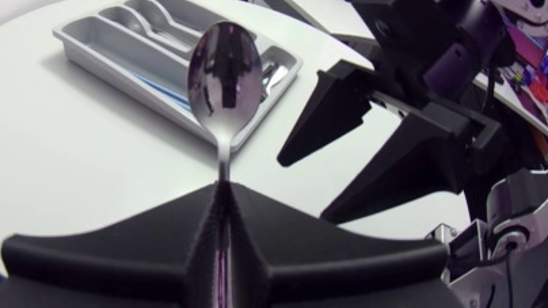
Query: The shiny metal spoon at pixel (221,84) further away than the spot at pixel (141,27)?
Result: No
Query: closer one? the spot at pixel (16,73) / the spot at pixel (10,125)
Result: The spot at pixel (10,125)
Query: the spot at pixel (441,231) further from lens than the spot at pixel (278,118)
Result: No
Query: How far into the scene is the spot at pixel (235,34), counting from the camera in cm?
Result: 10.6 cm
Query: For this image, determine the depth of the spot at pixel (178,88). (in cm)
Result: 43.9 cm
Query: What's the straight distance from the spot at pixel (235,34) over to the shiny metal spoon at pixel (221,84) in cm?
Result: 2.0 cm
